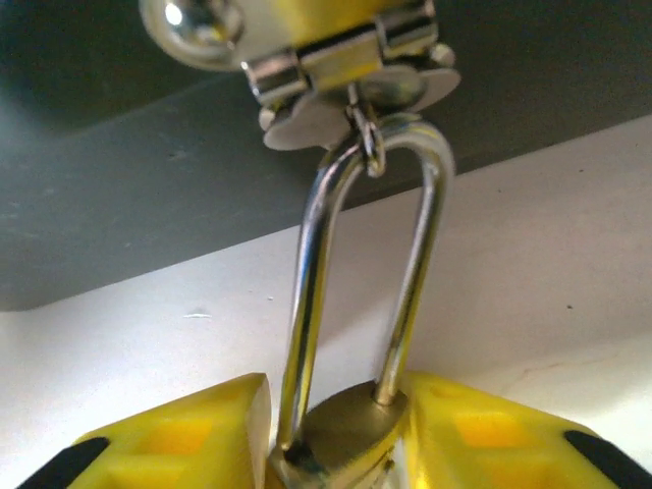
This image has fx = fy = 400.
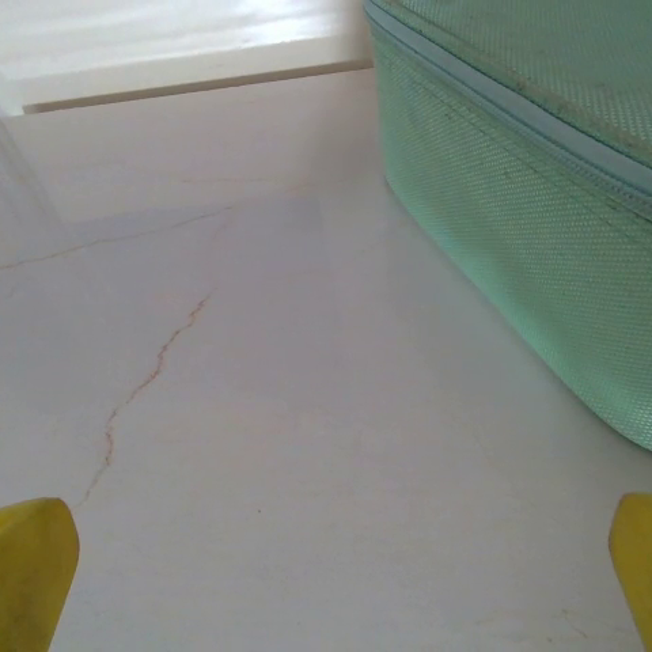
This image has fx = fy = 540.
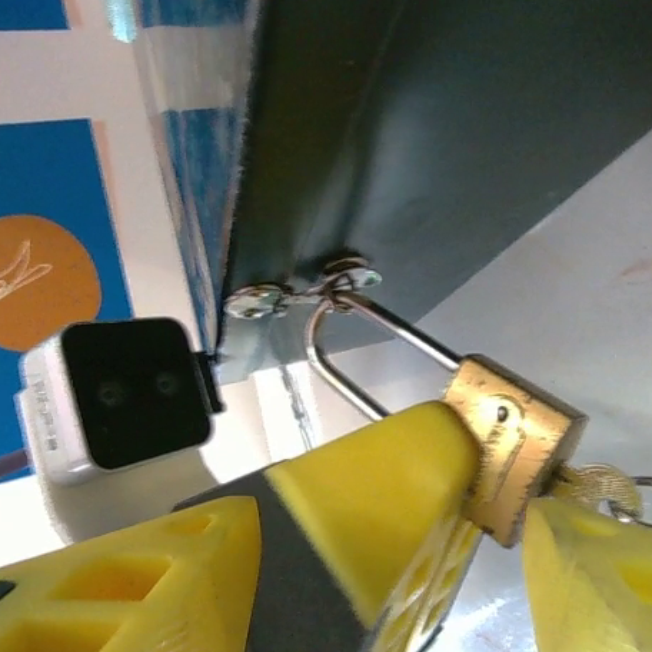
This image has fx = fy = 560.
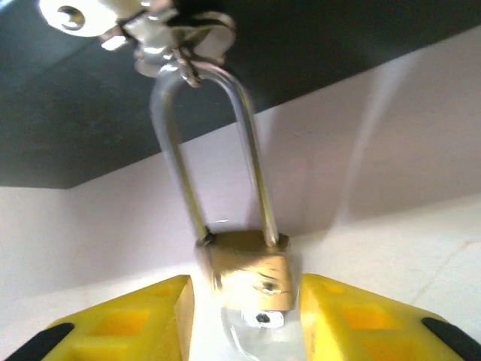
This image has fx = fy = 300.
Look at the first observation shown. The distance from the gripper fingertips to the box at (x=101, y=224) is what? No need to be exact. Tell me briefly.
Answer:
The box at (x=101, y=224) sits 6cm from the gripper's fingertips.
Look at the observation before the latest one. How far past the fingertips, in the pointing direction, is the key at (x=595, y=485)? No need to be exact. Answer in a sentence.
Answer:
The approach-axis offset between the TCP and the key at (x=595, y=485) is 1cm.
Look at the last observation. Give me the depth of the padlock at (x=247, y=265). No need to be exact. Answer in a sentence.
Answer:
Along the camera's viewing axis, the padlock at (x=247, y=265) is 9cm out.
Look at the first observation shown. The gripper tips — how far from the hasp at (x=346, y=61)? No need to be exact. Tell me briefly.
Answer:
Straight-line range from the fingertips to the hasp at (x=346, y=61): 7cm.
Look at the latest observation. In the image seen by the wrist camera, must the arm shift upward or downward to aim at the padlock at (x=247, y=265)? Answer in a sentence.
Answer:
To line up on the padlock at (x=247, y=265), the camera view shows the gripper should go up.
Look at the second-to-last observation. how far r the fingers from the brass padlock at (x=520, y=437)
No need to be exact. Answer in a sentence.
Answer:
The separation between the fingertips and the brass padlock at (x=520, y=437) measures 3cm.
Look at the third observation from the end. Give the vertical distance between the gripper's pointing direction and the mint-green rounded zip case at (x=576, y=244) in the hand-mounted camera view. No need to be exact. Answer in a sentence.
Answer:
Aligning the fingers with the mint-green rounded zip case at (x=576, y=244), as seen in the wrist camera, takes a vertical move of 3cm up.
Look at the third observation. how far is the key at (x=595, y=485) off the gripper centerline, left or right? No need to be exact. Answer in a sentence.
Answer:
The lateral shift required before the jaws line up with the key at (x=595, y=485) is 4cm to the right.
